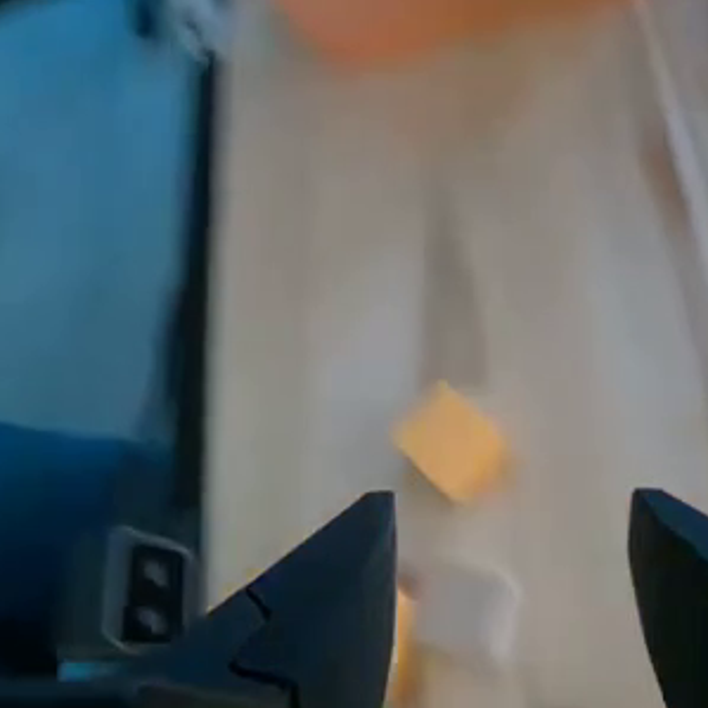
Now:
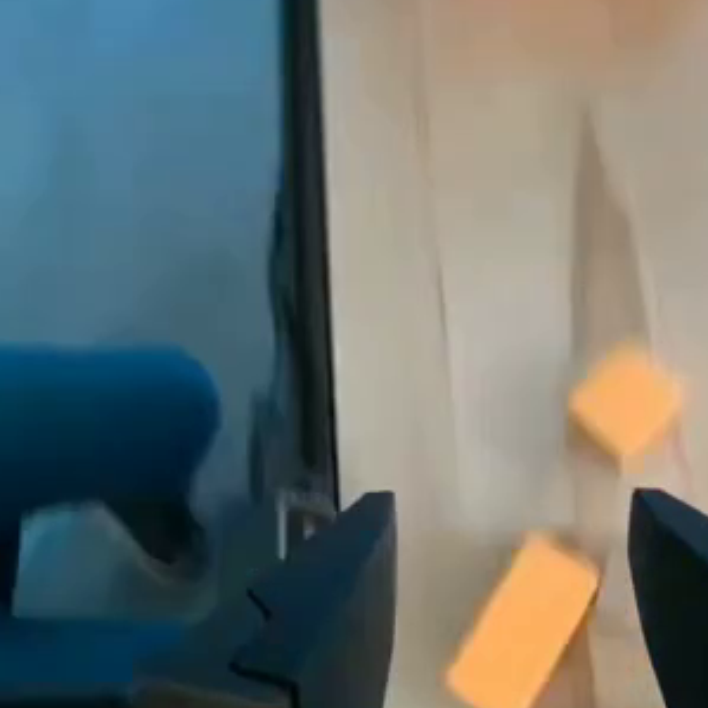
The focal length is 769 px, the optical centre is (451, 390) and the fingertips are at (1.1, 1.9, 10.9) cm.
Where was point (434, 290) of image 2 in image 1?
[302, 349]
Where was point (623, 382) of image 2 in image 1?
[443, 420]
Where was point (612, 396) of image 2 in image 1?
[432, 435]
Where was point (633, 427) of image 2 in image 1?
[457, 467]
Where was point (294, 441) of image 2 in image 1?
[167, 488]
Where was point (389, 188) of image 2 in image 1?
[271, 263]
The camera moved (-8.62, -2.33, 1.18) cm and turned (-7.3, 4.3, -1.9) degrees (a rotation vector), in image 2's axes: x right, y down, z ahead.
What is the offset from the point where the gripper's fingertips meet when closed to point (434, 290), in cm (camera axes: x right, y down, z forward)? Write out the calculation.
Same point in image 1: (302, 349)
Lens distortion: small
With the camera's turn undone = (302, 349) rotated by (7.3, -4.3, 1.9) degrees = (241, 242)
Shift in x = 241 - 434 = -193 px
Pixels from centre = 241 - 451 = -210 px
Depth = (focal length × move right - pixels from centre × move ahead) / shift = (769 × (-8.62) - (-210) × 1.18) / (-193) = (-6628.78 - (-247.8)) / (-193) = -6380.98 / (-193) = 33.1 cm
Right of the camera = (x - centre x) × depth / focal length = (434 - 451) × 33.1 / 769 = -0.7 cm
Down from the camera = (y - centre y) × depth / focal length = (290 - 390) × 33.1 / 769 = -4.3 cm
From the fingertips = (right, down, depth) - fingertips = (-0.7, -4.3, 33.1) - (1.1, 1.9, 10.9) = (-1.8, -6.2, 22.2) cm
Is that point where the fingertips would close? no
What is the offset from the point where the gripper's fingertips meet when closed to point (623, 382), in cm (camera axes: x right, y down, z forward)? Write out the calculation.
Same point in image 1: (443, 420)
Lens distortion: small
With the camera's turn undone = (443, 420) rotated by (7.3, -4.3, 1.9) degrees = (386, 320)
Shift in x = 386 - 623 = -237 px
Pixels from centre = 386 - 451 = -65 px
Depth = (focal length × move right - pixels from centre × move ahead) / shift = (769 × (-8.62) - (-65) × 1.18) / (-237) = (-6628.78 - (-76.7)) / (-237) = -6552.08 / (-237) = 27.6 cm
Right of the camera = (x - centre x) × depth / focal length = (623 - 451) × 27.6 / 769 = 6.2 cm
Down from the camera = (y - centre y) × depth / focal length = (382 - 390) × 27.6 / 769 = -0.3 cm
From the fingertips = (right, down, depth) - fingertips = (6.2, -0.3, 27.6) - (1.1, 1.9, 10.9) = (5.1, -2.2, 16.7) cm
Is that point where the fingertips would close? no
